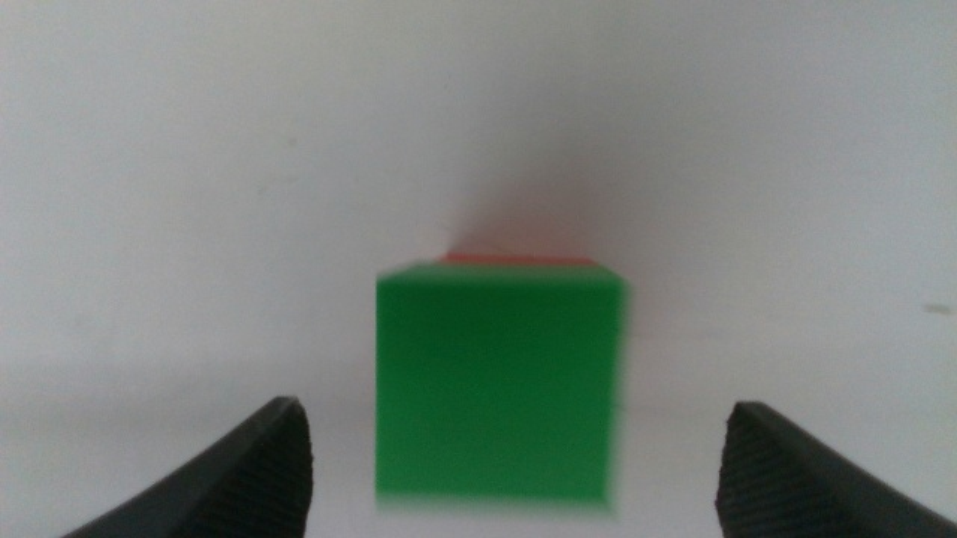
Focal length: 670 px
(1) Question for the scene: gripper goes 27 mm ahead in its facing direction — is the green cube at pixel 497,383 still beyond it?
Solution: nope
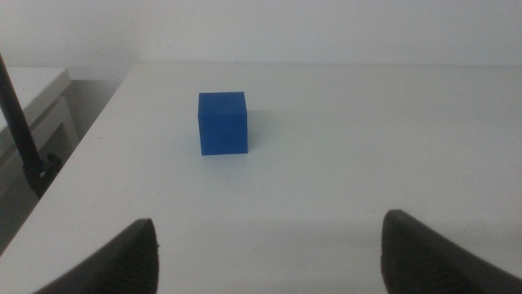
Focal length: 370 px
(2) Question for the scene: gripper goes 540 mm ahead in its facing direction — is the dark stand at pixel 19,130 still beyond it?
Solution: nope
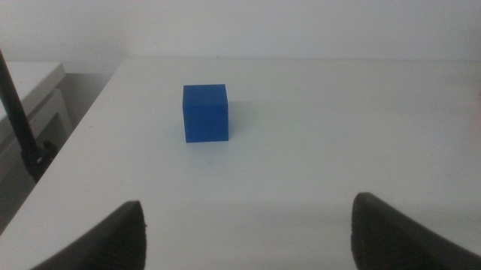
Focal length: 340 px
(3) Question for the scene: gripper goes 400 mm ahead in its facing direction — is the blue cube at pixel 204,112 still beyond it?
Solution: nope
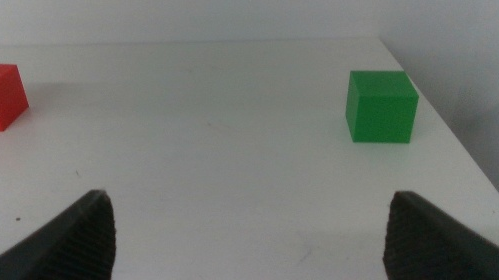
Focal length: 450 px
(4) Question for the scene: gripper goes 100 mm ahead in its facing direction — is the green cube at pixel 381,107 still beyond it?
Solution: yep
